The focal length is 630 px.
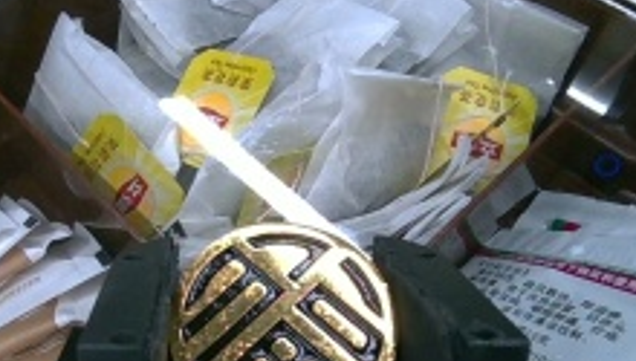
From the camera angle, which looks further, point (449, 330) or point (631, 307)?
point (631, 307)

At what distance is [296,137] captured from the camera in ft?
0.478

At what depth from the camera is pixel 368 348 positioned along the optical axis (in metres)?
0.087

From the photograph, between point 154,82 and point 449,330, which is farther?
point 154,82

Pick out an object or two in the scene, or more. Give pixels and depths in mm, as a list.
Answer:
- round black-and-gold disc (281, 330): 87 mm

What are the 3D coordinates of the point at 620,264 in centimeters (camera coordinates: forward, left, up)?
(14.9, -6.6, -1.9)

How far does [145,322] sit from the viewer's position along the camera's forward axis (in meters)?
0.073

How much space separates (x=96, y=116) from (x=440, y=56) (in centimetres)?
9.0

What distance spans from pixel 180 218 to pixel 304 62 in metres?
0.049

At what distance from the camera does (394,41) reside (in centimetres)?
16.5

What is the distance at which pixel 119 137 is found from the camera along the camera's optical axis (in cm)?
15.3

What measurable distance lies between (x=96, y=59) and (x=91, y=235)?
4.6cm

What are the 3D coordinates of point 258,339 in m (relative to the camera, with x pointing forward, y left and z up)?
(0.087, 0.008, -0.022)

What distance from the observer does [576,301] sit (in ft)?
0.472

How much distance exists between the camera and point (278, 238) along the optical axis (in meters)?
0.094

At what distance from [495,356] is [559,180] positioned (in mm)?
134

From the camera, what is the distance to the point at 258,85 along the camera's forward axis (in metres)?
0.156
